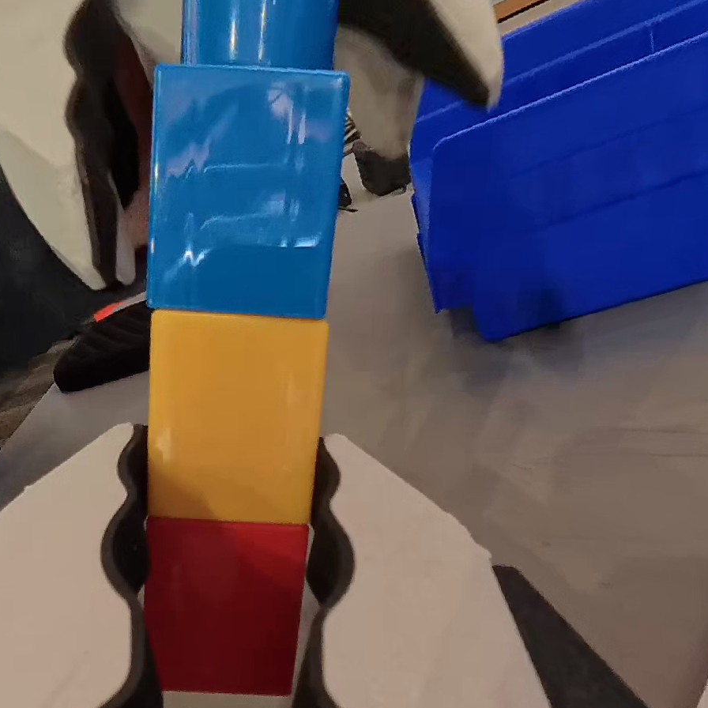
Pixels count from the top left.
Prompt: The blue bin at pixel (696,128) is how far from the camera?
Response: The estimated depth of the blue bin at pixel (696,128) from the camera is 12.0 in.

Prompt: Please report the distance between the lens and point (218,520).
Response: Measured from the camera, point (218,520) is 4.4 in away.

Prompt: what is distance of the grey worktop at pixel (574,472) to the camera
Response: The scene depth at the grey worktop at pixel (574,472) is 9.9 in.

Prompt: Would you say point (696,418) or point (340,96) is farther from the camera?
Response: When point (696,418) and point (340,96) are compared by camera distance, the farther is point (696,418).

